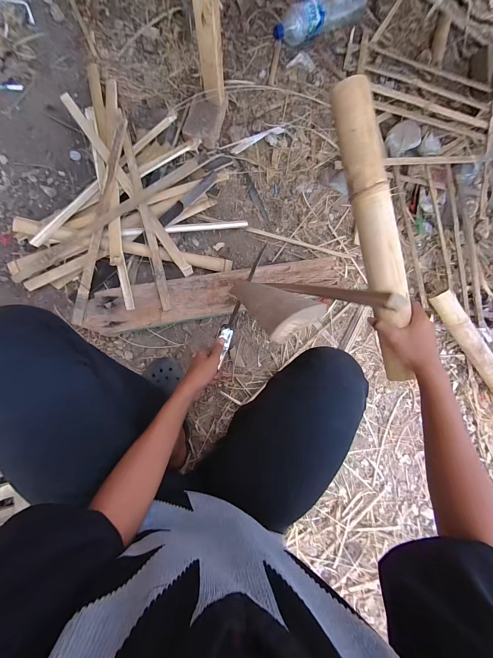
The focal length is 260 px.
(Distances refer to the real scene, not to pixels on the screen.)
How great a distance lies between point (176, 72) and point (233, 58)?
0.18 m

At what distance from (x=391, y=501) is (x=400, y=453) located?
13.8cm

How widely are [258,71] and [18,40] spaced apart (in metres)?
0.65

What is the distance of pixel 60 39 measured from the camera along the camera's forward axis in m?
0.70

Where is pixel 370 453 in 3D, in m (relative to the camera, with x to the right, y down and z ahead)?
(0.365, 0.365, 0.768)

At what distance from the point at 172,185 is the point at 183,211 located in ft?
0.22

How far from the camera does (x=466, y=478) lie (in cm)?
35.2

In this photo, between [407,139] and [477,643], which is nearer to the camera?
[477,643]

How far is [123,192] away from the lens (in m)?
0.67

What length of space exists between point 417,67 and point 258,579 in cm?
144.0

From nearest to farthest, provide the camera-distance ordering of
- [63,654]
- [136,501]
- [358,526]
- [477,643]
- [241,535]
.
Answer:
[63,654] < [477,643] < [241,535] < [136,501] < [358,526]

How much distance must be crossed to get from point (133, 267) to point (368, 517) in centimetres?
95.6

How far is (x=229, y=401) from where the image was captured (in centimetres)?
73.3

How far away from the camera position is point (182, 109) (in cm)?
74.3

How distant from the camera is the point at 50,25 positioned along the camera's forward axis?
69.7cm

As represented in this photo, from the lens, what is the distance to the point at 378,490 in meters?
0.75

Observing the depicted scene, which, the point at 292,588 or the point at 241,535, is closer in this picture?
the point at 292,588

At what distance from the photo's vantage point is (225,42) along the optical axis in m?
0.79

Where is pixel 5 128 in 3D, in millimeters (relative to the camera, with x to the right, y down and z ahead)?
(-622, -516, 674)

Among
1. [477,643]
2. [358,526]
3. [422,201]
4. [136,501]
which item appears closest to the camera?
[477,643]

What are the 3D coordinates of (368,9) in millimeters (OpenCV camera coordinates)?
(411, -1079, 883)

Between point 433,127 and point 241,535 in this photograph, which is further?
point 433,127

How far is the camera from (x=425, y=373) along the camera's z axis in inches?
16.30
